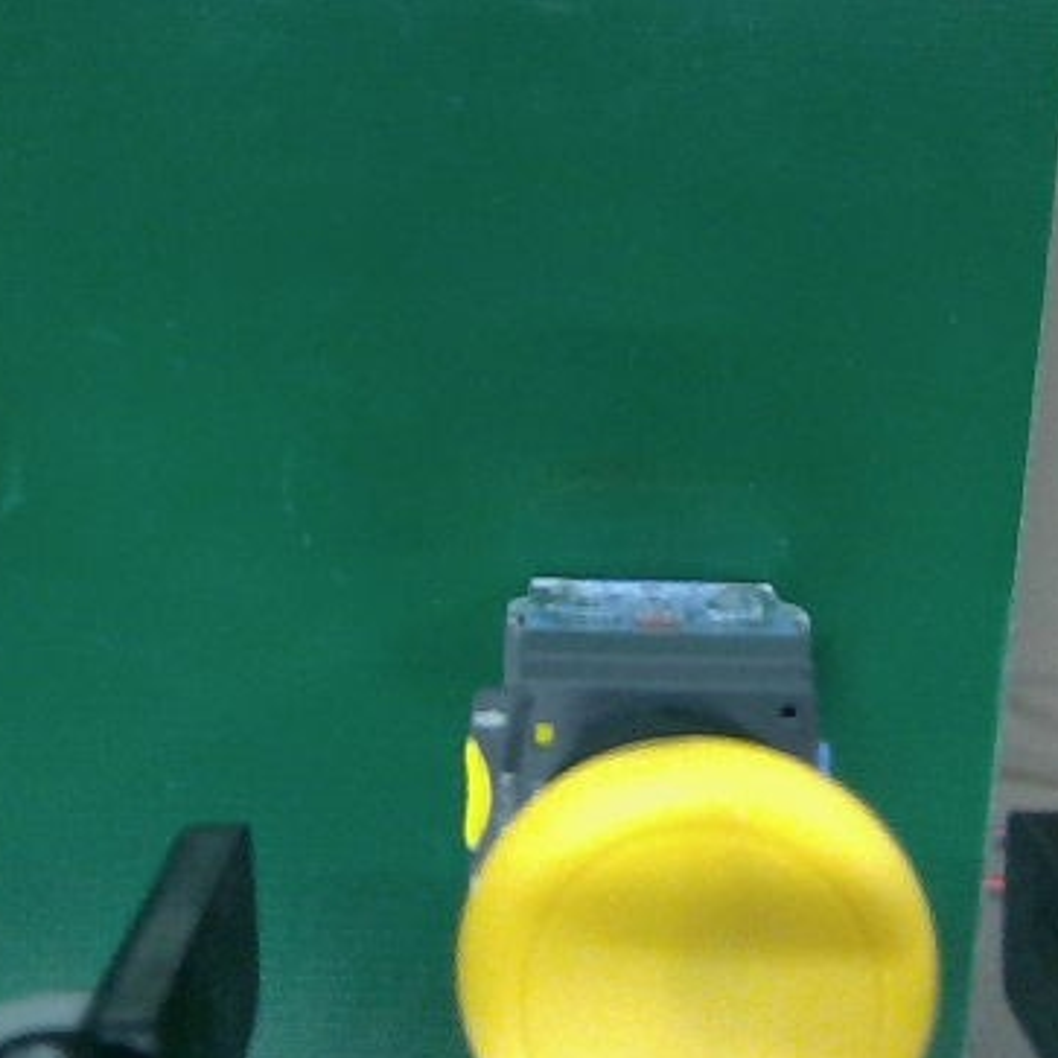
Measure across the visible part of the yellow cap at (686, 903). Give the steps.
True span ~ 4.6 cm
Endpoints: (470, 903), (925, 903)
Span in the image = 925 - 470 = 455 px
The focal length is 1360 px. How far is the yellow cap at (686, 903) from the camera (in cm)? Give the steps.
Depth = focal length * true span / span in the image = 1360 * 4.6 / 455 = 13.7 cm
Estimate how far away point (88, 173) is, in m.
0.167
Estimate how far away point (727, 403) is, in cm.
17.3
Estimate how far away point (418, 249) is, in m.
0.170
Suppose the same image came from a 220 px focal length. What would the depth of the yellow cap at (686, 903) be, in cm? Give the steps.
Depth = focal length * true span / span in the image = 220 * 4.6 / 455 = 2.2 cm
